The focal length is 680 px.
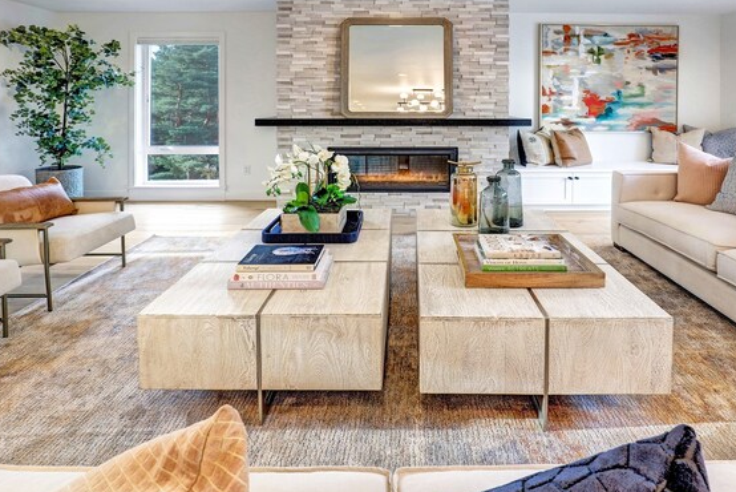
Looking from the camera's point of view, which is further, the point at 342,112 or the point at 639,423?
the point at 342,112

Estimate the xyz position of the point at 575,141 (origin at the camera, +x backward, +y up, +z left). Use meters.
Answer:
(-7.47, 1.15, -2.30)

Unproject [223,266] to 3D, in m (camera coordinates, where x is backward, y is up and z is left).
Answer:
(-2.90, -0.09, 0.61)

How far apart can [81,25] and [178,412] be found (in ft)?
22.7

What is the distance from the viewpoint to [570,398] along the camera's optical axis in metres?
2.50

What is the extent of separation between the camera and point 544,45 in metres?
7.70

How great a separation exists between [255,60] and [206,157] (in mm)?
1335

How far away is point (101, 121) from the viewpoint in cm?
814

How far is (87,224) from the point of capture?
4168mm

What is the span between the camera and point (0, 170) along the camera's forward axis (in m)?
7.08

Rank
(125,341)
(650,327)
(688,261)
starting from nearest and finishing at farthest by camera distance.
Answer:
(650,327)
(125,341)
(688,261)

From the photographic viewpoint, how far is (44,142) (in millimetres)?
6815

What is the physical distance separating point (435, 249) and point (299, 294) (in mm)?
941

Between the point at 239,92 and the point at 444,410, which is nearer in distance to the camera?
the point at 444,410

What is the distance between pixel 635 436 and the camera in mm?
2187

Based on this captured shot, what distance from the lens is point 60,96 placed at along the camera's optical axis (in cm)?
679

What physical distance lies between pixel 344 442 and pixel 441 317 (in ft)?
1.68

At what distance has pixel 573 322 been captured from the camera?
2167mm

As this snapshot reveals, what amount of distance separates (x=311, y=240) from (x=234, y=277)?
0.78 meters

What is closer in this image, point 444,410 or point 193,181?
point 444,410

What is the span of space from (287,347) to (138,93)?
681cm

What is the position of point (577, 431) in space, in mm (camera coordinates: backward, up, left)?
(-2234, -618, -698)

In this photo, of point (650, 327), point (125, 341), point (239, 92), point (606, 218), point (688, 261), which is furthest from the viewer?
point (239, 92)
